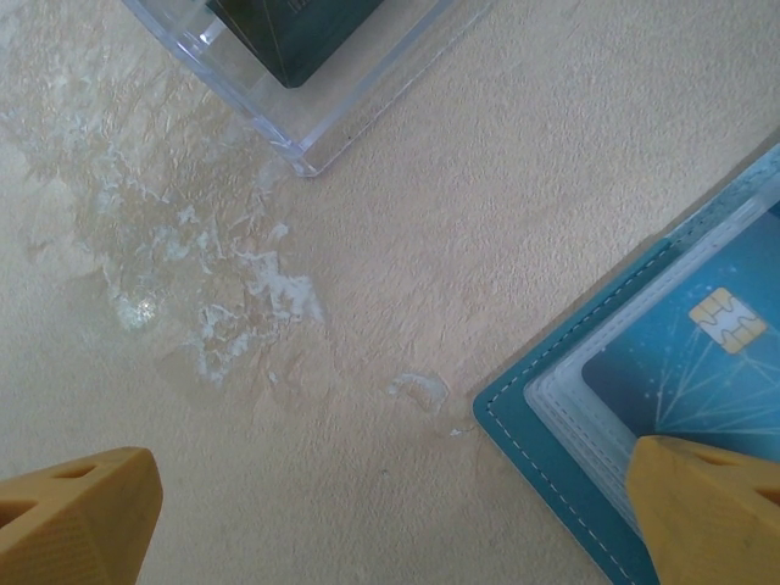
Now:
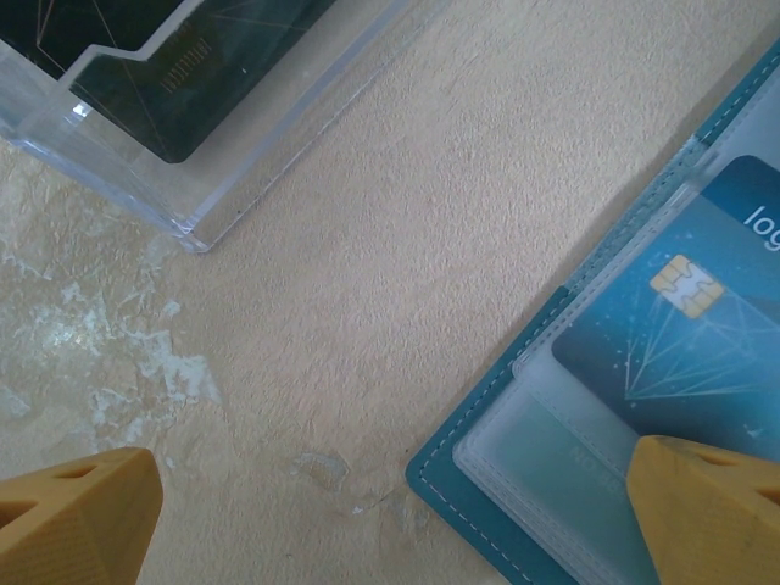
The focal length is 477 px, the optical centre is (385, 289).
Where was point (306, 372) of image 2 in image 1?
[409, 294]
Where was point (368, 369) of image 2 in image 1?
[473, 294]
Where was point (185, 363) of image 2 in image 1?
[291, 283]
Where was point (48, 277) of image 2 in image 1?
[166, 200]
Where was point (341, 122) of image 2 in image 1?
[456, 49]
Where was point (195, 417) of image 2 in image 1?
[298, 334]
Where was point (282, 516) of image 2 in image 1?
[379, 433]
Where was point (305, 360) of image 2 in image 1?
[409, 283]
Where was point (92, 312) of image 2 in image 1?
[204, 233]
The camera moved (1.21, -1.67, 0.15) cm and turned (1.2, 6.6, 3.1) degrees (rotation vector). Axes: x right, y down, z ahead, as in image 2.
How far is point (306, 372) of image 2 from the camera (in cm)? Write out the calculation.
In image 1: (409, 294)
Lens distortion: small
With the camera's turn undone = (409, 294) rotated by (-1.2, -6.6, -3.1) degrees = (355, 304)
Parallax in y = 304 - 372 = -68 px
Pixels from centre = 304 - 289 = 15 px
Depth = (focal length · move down - pixels from centre · move ahead) / parallax = (477 · (-1.67) - 15 · 0.15) / (-68) = (-796.59 - 2.25) / (-68) = -798.84 / (-68) = 11.7 cm
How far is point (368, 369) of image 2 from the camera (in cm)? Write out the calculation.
In image 1: (473, 294)
Lens distortion: small
With the camera's turn undone = (473, 294) rotated by (-1.2, -6.6, -3.1) degrees = (418, 301)
Parallax in y = 301 - 369 = -68 px
Pixels from centre = 301 - 289 = 12 px
Depth = (focal length · move down - pixels from centre · move ahead) / parallax = (477 · (-1.67) - 12 · 0.15) / (-68) = (-796.59 - 1.8) / (-68) = -798.39 / (-68) = 11.7 cm
